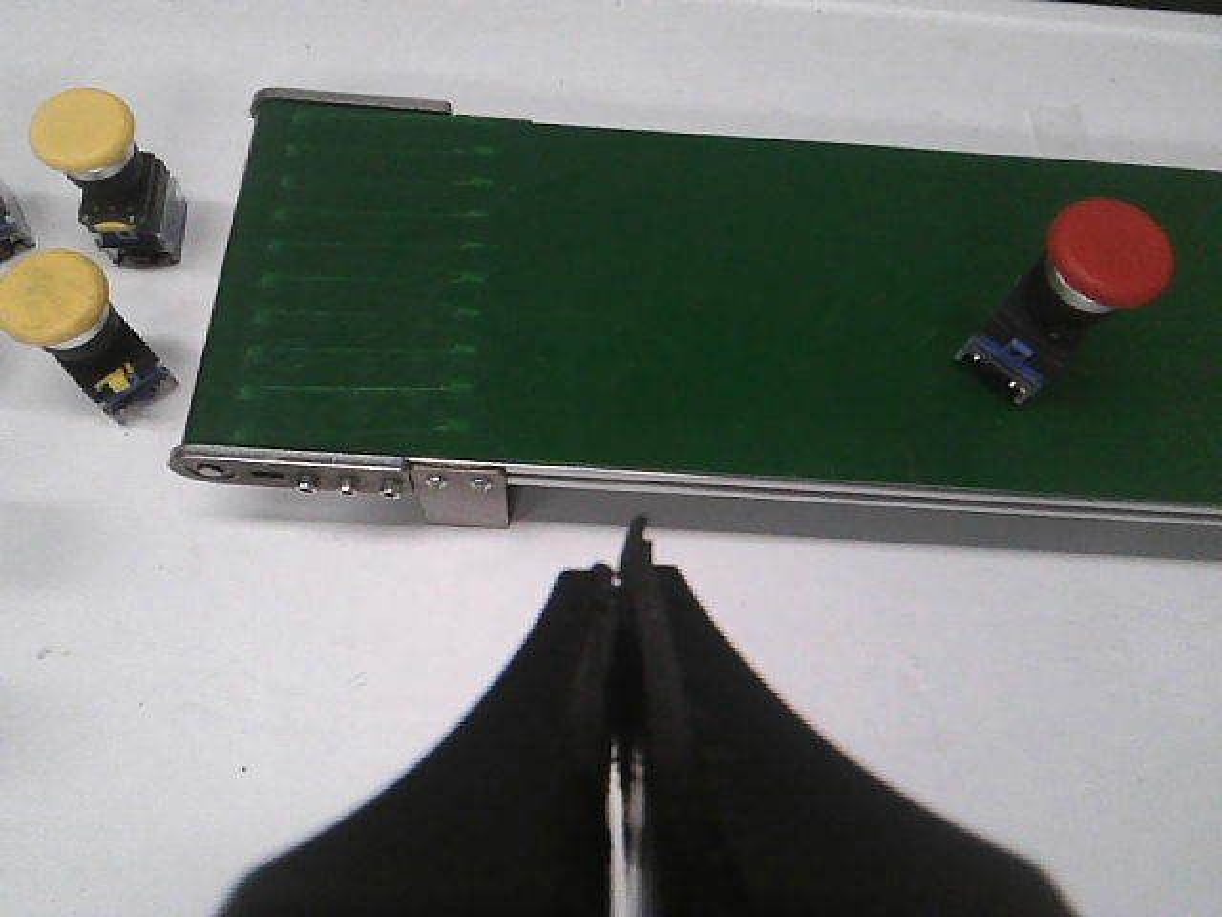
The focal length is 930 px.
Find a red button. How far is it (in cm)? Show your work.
Location: (1110, 249)
Edges: (1049, 253), (1173, 253)
Apparent span = 1173 − 1049 = 124 px
Physical span ≈ 3.9 cm
Distance from the camera = focal length × physical span ÷ apparent span = 930 × 3.9 ÷ 124 = 29.2 cm
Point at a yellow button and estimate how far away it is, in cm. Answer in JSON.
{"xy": [52, 295], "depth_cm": 33.2}
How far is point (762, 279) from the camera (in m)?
0.363
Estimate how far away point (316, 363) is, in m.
0.337
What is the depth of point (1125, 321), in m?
0.367
